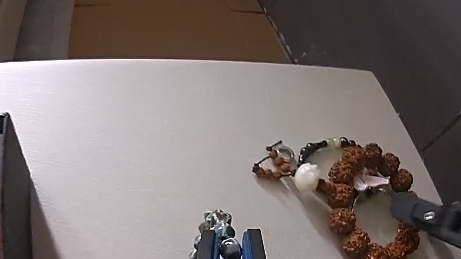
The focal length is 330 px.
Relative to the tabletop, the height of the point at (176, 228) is 0 inches.
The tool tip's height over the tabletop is 2 inches.
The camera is 7 inches above the tabletop.
